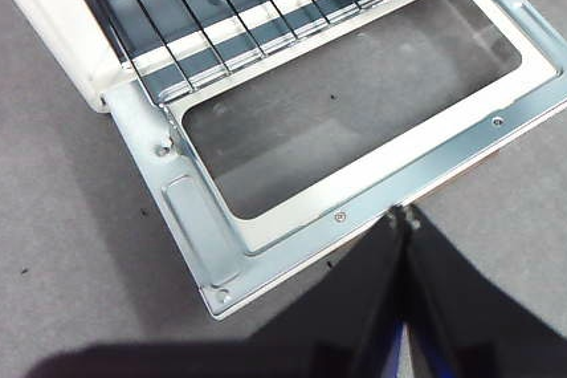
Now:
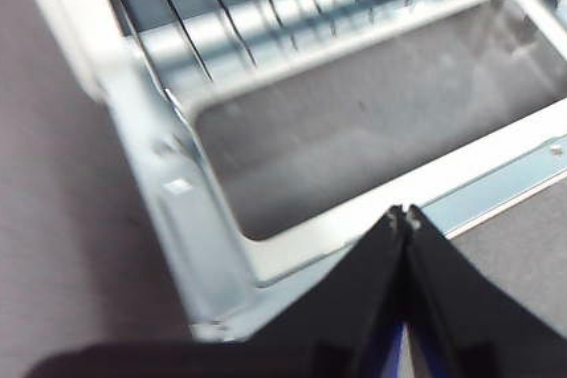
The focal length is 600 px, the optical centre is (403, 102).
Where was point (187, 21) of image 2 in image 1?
[169, 40]
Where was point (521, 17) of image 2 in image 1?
[469, 5]
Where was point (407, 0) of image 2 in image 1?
[366, 2]
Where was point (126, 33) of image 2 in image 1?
[119, 54]
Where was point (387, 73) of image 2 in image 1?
[354, 65]
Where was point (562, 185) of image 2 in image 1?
[510, 148]
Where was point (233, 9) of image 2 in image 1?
[209, 29]
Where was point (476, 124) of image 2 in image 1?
[435, 103]
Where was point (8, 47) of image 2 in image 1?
[24, 74]
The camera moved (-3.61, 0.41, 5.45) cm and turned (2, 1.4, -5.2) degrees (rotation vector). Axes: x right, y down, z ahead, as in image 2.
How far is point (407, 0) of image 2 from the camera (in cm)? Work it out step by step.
In image 1: (366, 2)
Lens distortion: small
Corrected for the turn = (366, 2) rotated by (-2, -1.4, 5.2) degrees = (360, 20)
Disparity in x = 360 - 407 = -47 px
Pixels from centre = 360 - 403 = -43 px
Depth = (focal length * move right - pixels from centre * move ahead) / disparity = (600 * (-3.61) - (-43) * 5.45) / (-47) = (-2166 - (-234.35)) / (-47) = -1931.65 / (-47) = 41.1 cm
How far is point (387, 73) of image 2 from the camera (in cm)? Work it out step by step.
In image 1: (354, 65)
Lens distortion: small
Corrected for the turn = (354, 65) rotated by (-2, -1.4, 5.2) degrees = (342, 81)
Disparity in x = 342 - 387 = -45 px
Pixels from centre = 342 - 403 = -61 px
Depth = (focal length * move right - pixels from centre * move ahead) / disparity = (600 * (-3.61) - (-61) * 5.45) / (-45) = (-2166 - (-332.45)) / (-45) = -1833.55 / (-45) = 40.7 cm
